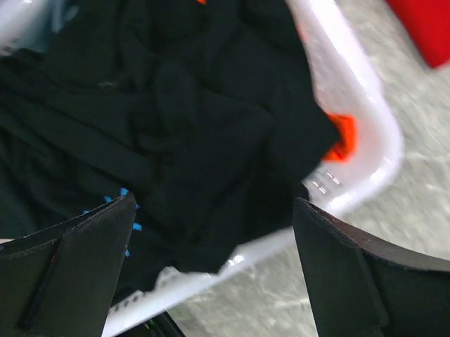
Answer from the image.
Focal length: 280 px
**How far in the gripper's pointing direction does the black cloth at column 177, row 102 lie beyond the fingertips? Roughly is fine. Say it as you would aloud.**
Seven centimetres.

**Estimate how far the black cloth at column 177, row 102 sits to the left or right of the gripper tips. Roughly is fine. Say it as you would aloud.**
Three centimetres left.

